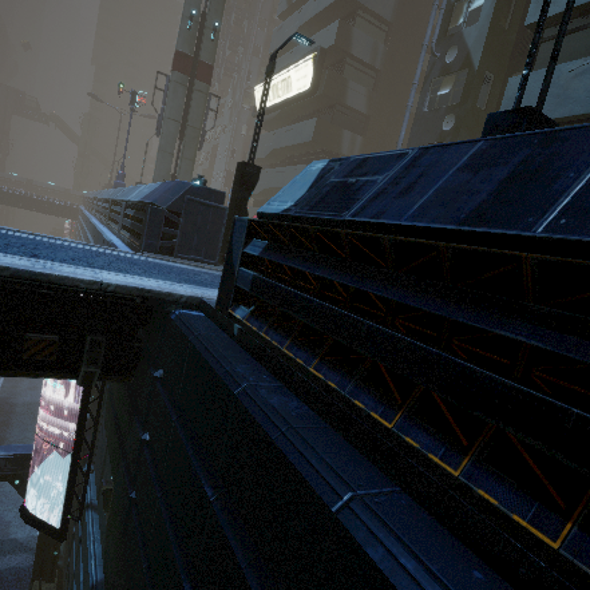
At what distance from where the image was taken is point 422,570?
163 centimetres

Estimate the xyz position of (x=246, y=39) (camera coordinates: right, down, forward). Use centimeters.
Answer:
(-558, -3034, 5345)

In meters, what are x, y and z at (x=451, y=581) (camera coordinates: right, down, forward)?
(0.62, 1.14, 1.60)

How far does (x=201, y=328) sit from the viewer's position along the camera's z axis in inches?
194

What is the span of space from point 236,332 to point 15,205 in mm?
58210

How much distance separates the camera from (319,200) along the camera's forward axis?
4.01 meters

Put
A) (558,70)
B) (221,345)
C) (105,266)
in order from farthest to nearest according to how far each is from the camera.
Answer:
(558,70) > (105,266) > (221,345)

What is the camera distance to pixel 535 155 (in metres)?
2.43

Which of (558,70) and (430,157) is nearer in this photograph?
(430,157)

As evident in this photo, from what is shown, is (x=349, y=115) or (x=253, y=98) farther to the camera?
(x=253, y=98)

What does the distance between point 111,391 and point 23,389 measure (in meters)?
23.9

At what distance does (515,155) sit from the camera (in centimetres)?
256

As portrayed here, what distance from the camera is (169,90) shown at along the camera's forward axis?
2539cm

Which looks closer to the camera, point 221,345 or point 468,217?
point 468,217

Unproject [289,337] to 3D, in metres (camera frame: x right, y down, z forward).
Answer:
(-0.04, 0.39, 3.74)

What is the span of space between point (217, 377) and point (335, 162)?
2.54 m

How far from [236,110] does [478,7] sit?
40121mm

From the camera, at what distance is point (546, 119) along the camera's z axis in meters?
4.78

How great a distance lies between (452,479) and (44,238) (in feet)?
29.5

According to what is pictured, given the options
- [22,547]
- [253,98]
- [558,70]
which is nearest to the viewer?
[558,70]

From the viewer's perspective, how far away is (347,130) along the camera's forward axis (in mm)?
29601

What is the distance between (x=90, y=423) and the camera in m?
13.9

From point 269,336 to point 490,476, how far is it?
245 cm
